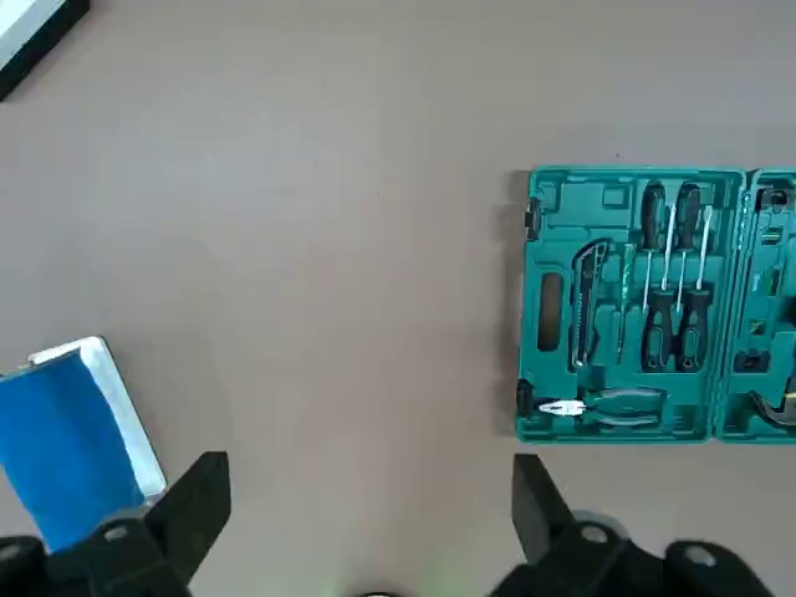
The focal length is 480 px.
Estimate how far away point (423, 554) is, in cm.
70.8
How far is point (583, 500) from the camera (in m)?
0.687
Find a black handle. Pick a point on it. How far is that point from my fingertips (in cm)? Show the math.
Where the fingertips would meet: at (374, 462), depth ≈ 15.6 cm
Black handle: at (656, 345), depth ≈ 60.9 cm
Ahead = object depth - fingertip depth = 60.9 - 15.6 = 45.3 cm
Right of the fingertips ≈ 33.3 cm
Down from the fingertips ≈ 0.0 cm
Distance = sqrt(ahead^2 + right^2 + down^2) = sqrt(45.3^2 + 33.3^2 + 0.0^2) = 56.2 cm
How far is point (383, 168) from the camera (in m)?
0.599
